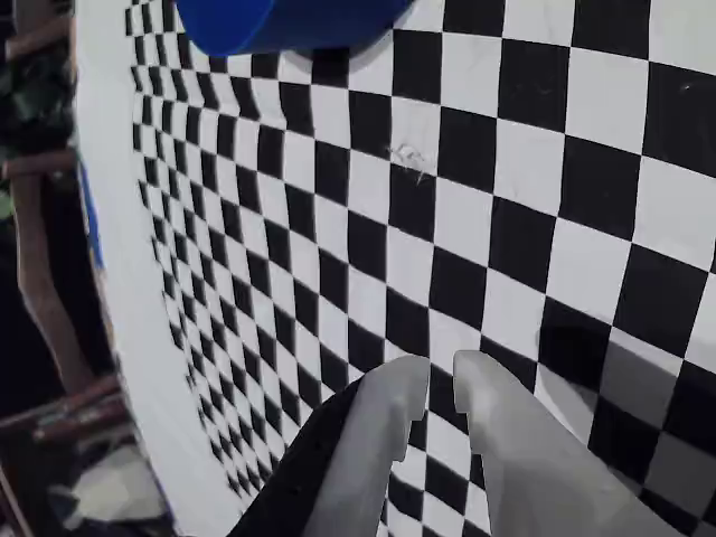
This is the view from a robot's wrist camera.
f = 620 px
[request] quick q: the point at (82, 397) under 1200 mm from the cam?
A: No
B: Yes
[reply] B
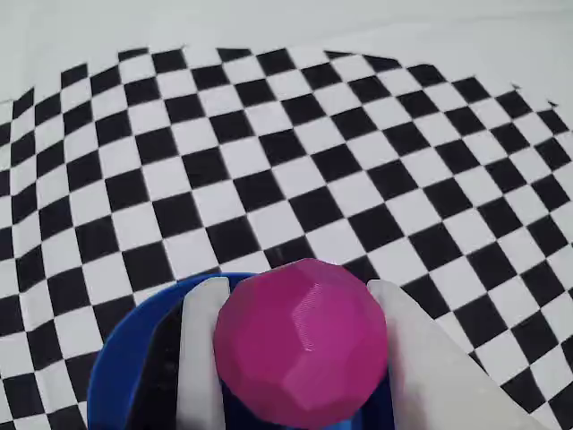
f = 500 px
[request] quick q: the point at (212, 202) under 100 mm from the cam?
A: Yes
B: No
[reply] B
